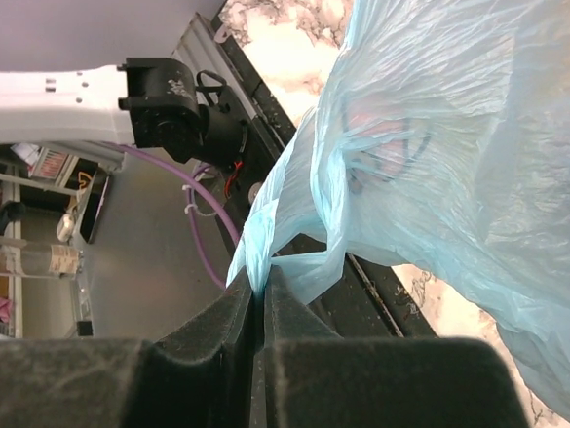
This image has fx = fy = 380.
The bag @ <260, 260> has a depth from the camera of 12.8cm.
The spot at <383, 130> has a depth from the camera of 15.7cm.
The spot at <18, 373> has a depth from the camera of 3.1cm.
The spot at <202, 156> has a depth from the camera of 44.0cm.
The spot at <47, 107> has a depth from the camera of 34.2cm.
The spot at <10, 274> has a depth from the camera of 64.8cm.
